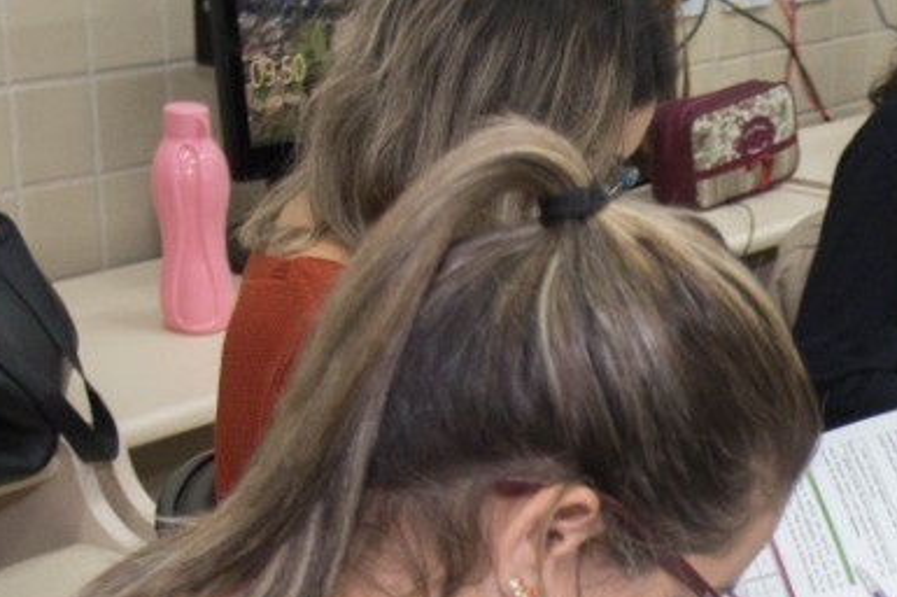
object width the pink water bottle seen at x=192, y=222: 6.3 centimeters
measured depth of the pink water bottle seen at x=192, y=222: 288.6 centimeters
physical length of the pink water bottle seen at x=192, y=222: 20.2 centimeters
